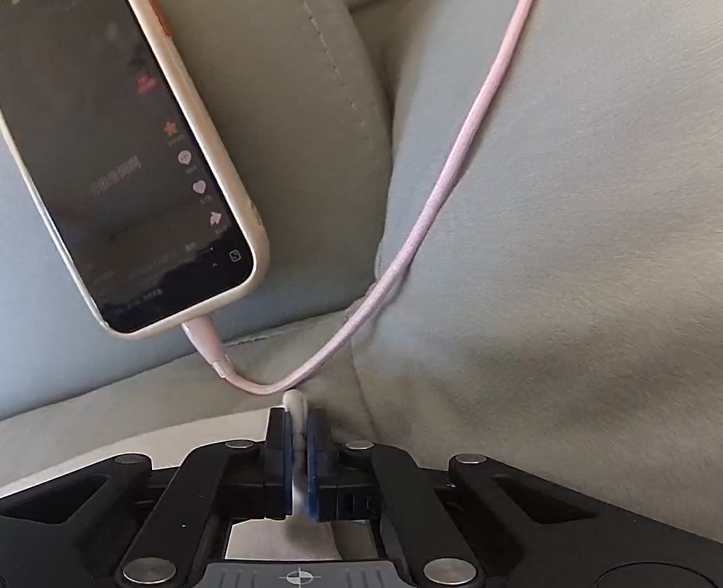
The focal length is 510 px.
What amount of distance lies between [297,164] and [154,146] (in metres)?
0.049

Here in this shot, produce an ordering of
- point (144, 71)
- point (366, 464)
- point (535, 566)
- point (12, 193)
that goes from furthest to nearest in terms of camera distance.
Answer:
1. point (12, 193)
2. point (144, 71)
3. point (366, 464)
4. point (535, 566)

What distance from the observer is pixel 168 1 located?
13.8 cm

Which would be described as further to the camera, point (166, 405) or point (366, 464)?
point (166, 405)

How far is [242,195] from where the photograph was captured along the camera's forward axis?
15.8cm

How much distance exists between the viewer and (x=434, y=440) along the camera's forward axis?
14.7cm

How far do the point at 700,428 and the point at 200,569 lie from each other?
0.317ft

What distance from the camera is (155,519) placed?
6.5 centimetres

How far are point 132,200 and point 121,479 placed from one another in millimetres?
115

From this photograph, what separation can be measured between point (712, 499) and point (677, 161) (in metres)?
0.072

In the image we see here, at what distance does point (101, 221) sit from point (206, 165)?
0.159ft

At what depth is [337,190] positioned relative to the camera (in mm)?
166

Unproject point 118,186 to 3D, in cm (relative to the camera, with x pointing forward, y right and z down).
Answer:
(16.2, -8.5, -3.9)

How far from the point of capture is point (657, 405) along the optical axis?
0.096 m

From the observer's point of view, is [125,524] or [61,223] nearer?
[125,524]

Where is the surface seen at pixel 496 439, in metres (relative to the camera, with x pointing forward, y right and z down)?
(0.132, 0.038, 0.039)

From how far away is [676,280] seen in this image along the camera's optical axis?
3.73 inches

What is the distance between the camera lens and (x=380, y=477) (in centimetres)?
8.6

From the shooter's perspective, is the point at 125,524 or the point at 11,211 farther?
the point at 11,211

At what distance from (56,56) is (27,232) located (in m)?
0.079

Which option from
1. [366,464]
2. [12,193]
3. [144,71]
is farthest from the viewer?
[12,193]

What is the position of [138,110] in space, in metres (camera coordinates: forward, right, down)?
(0.152, -0.074, -0.063)

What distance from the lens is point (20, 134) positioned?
15.8 centimetres
